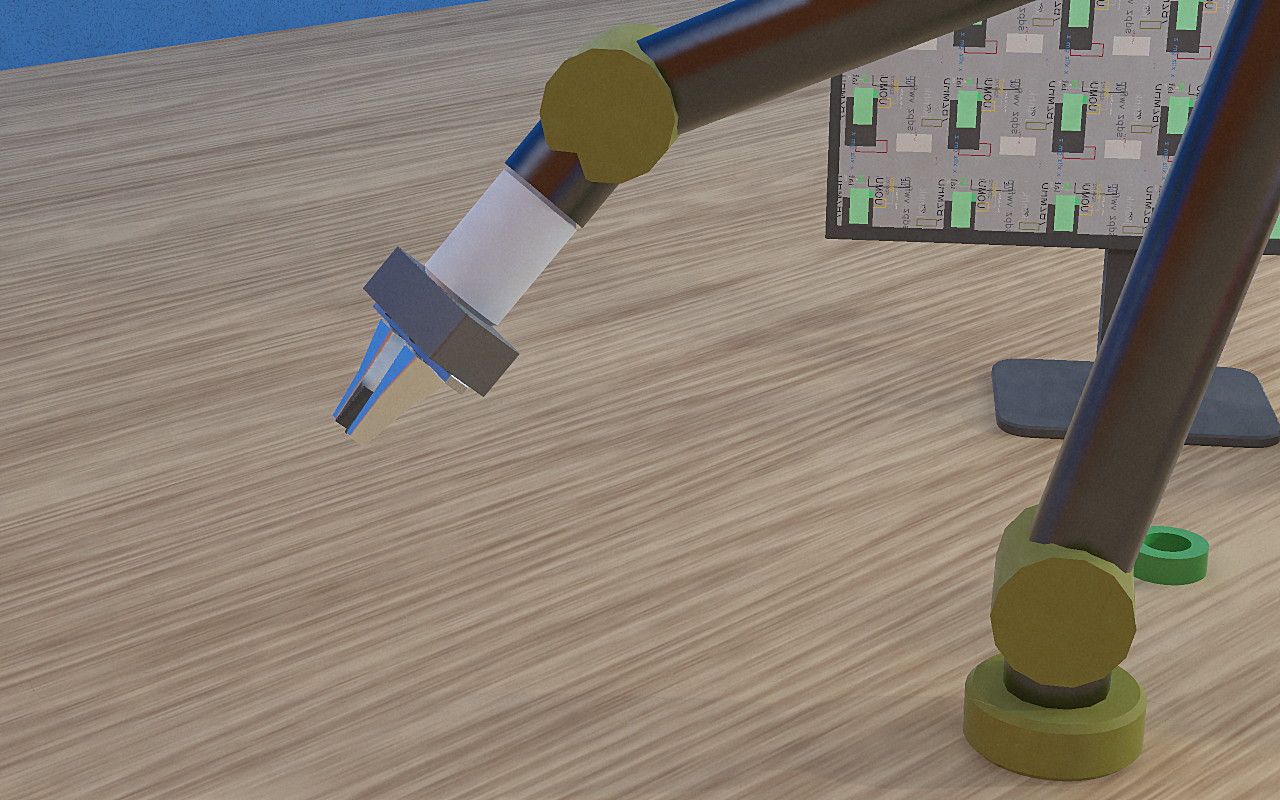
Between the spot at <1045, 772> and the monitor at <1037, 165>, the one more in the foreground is the spot at <1045, 772>.
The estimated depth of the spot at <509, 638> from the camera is 1.3 m.
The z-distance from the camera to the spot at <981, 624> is 1.3 m.
